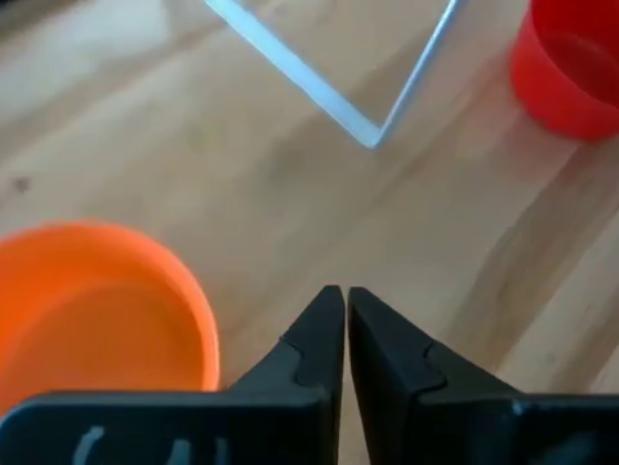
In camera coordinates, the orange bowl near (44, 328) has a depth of 21.0 centimeters.
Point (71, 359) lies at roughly 20.7 centimeters from the camera.
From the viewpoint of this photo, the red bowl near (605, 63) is 31.1 centimeters away.
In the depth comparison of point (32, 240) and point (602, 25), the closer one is point (32, 240).
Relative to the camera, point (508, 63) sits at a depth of 31.4 centimeters.
